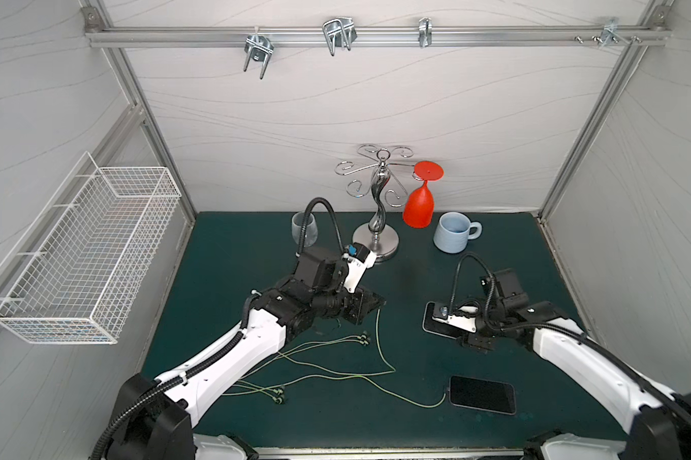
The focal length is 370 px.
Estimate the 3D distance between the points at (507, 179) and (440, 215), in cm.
25.8
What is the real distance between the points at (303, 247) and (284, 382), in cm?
41.8
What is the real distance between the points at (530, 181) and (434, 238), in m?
0.360
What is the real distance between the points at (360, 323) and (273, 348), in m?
0.192
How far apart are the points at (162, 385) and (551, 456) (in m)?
0.629
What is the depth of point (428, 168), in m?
0.941
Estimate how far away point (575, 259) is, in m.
1.133
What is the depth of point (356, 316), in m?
0.693
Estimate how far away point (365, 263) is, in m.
0.716
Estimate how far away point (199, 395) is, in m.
0.441
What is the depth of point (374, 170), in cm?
95.5
